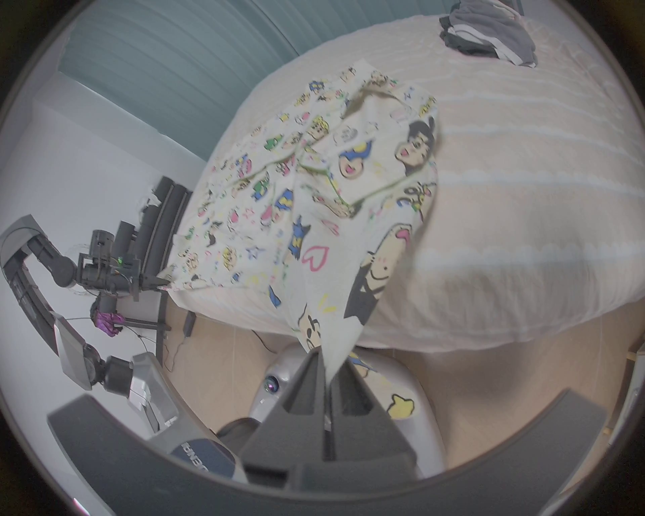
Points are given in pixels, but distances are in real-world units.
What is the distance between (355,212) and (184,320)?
1783 mm

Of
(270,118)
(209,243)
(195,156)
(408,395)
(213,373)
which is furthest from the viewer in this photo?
(195,156)

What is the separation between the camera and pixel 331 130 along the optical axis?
9.42 inches

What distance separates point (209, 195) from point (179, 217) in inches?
67.53

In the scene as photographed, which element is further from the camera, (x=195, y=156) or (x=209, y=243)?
(x=195, y=156)

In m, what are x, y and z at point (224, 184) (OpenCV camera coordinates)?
(-0.221, -0.166, 0.345)

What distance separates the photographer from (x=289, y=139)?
0.970 ft

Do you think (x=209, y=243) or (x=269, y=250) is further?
(x=209, y=243)

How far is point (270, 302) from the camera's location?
210 mm

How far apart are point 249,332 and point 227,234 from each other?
0.72 meters

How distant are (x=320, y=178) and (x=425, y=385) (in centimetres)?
59.0

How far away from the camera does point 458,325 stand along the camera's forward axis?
0.384 feet

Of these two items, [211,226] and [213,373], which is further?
[213,373]

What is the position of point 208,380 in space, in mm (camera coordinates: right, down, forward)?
(-746, 802, 873)

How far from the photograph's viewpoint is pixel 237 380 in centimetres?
75.7

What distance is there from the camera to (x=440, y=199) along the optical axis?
134 mm

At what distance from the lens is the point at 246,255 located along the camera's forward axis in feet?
0.81

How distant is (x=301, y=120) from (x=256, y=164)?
13.3 centimetres

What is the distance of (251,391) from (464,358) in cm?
90.0

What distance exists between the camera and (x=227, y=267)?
0.27m

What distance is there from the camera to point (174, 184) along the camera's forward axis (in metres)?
1.49

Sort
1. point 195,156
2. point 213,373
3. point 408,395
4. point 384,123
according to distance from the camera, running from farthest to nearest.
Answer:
point 195,156 → point 213,373 → point 408,395 → point 384,123

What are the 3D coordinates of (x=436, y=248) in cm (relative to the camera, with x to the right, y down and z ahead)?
(9.5, -0.8, 12.9)
